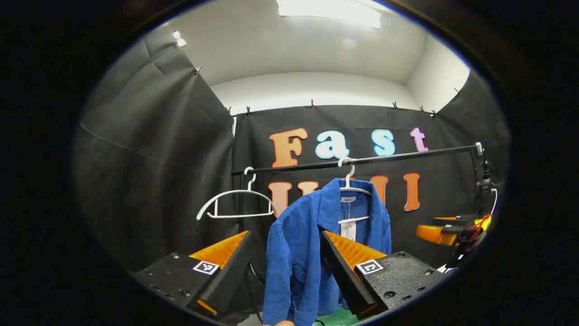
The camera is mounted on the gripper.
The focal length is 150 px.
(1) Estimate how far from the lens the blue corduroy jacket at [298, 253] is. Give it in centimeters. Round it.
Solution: 26
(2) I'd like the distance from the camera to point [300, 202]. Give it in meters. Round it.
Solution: 0.29
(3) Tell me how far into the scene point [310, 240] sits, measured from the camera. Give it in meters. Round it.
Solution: 0.26
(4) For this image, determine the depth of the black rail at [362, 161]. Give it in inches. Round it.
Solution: 14
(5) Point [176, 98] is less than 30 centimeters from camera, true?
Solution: no
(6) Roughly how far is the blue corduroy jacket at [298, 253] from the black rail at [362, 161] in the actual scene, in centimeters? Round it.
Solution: 30
